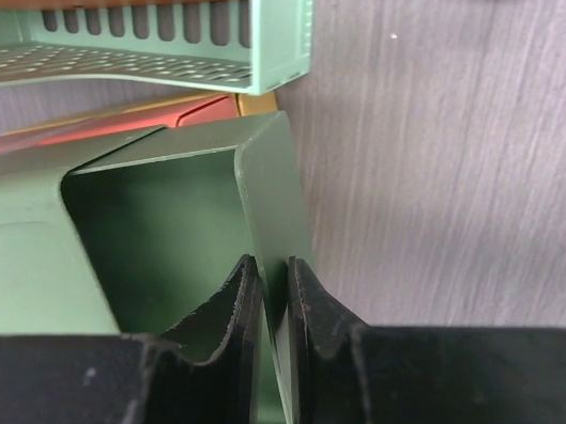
**Let me check the distance from point (492, 379) to point (428, 172). Use metres.**
0.287 metres

**point (492, 379) vs point (564, 31), which is further away**
I'd go with point (564, 31).

**Depth of point (493, 286) from the viewer (metres)?**
The camera is 0.322 metres from point (493, 286).

**For point (492, 246) and point (113, 234), which is farther from the camera?**
I'd go with point (492, 246).

**How far from the camera would you say point (472, 286) is (metres)?**
I'd estimate 0.328 metres.

**Work out how far point (428, 172) is from the camera's viewpoint. Use metres.**
Somewhere near 0.302 metres.

